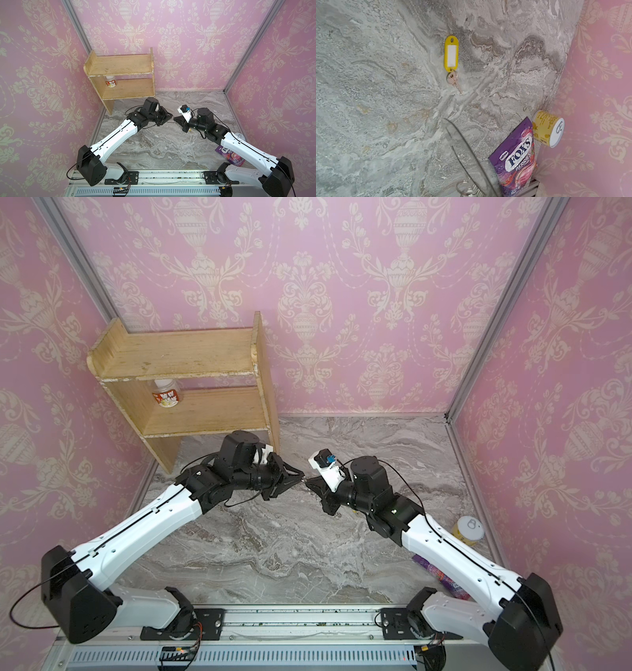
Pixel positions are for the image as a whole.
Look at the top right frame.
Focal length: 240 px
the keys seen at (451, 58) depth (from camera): 14.3 in
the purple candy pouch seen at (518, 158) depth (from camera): 21.5 in
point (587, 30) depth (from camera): 26.4 in
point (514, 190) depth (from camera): 22.4 in
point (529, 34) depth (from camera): 19.0 in
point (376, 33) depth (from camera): 11.5 in
